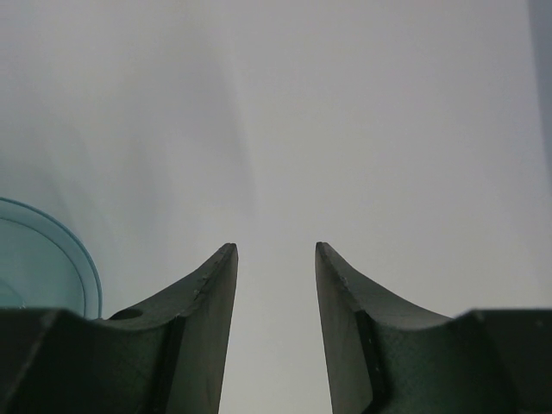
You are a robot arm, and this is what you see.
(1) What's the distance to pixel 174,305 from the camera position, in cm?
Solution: 7.7 centimeters.
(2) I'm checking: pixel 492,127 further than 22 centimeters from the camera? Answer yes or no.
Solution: Yes.
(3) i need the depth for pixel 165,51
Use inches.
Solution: 11.2 inches.
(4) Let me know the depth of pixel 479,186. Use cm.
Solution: 36.1 centimeters.
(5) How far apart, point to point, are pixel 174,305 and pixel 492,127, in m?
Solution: 0.400 meters.
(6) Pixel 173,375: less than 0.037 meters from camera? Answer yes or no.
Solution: No.
